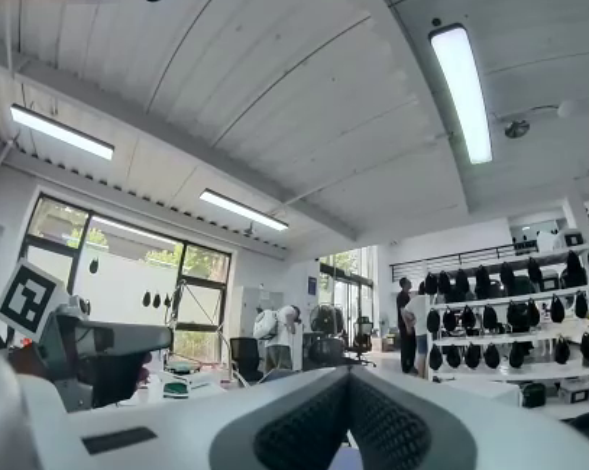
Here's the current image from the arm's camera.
**From the camera, how far is point (508, 216)?
A: 3.71 m
B: 1.21 m
C: 6.52 m
D: 2.12 m**
D: 2.12 m

**From where this photo was taken, how far away is point (473, 117)?
A: 2.22 m
B: 1.08 m**
B: 1.08 m

**Which one is more in the foreground, point (225, 200) or point (313, 220)?
A: point (225, 200)
B: point (313, 220)**
A: point (225, 200)

